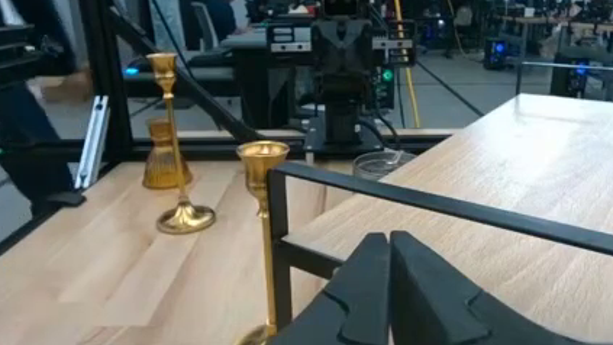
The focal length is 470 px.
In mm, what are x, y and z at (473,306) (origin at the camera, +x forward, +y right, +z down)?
(68, 25, 20)

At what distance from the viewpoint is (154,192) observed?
661 millimetres

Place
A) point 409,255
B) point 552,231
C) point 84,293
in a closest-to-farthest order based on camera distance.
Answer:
point 409,255, point 552,231, point 84,293

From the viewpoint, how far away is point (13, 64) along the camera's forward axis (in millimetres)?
859

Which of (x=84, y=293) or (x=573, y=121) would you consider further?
(x=84, y=293)

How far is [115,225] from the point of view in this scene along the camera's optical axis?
567mm

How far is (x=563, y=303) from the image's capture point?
0.512 feet

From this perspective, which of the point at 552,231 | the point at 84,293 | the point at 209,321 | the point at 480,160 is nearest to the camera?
the point at 552,231

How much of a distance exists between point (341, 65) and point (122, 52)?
41.0 centimetres

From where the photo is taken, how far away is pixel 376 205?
238 mm

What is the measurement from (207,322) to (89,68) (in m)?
0.526

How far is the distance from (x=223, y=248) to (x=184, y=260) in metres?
0.041

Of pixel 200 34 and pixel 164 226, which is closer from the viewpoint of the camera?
pixel 164 226

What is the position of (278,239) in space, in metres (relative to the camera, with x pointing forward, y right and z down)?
(0.209, -0.012, 0.030)

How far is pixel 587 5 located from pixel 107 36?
16.889ft

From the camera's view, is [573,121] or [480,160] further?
[573,121]

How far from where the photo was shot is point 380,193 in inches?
6.66

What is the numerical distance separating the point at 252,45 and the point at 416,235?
105.0cm

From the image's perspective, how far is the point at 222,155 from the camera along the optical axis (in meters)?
0.789

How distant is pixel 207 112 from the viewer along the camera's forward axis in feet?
2.487

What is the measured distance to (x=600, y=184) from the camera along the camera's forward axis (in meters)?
0.254

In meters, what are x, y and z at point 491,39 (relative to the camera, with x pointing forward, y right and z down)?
(5.310, 2.168, -1.547)

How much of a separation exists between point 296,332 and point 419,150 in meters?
0.726
